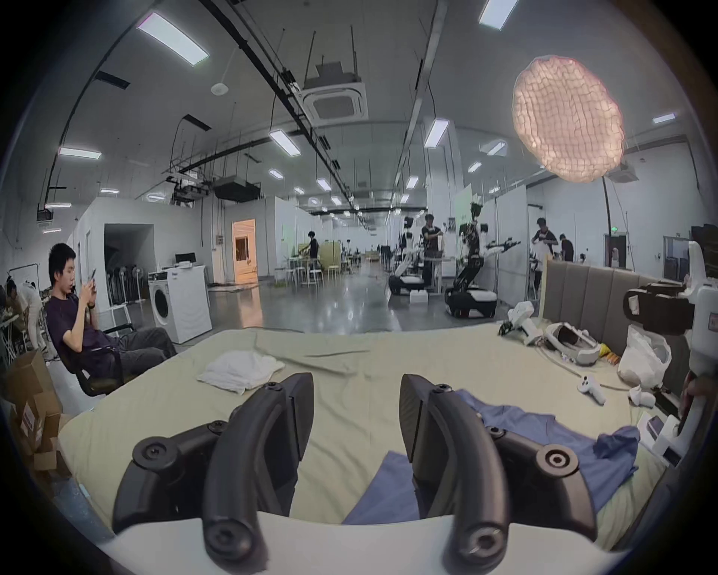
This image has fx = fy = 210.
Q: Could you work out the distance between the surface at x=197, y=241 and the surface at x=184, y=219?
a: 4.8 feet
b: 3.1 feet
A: b
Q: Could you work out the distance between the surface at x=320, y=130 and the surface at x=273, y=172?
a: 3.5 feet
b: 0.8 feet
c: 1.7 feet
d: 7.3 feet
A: d
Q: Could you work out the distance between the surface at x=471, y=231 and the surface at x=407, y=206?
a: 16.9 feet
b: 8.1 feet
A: a
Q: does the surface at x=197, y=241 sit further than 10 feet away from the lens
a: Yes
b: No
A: a
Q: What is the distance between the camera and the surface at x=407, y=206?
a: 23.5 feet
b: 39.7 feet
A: a
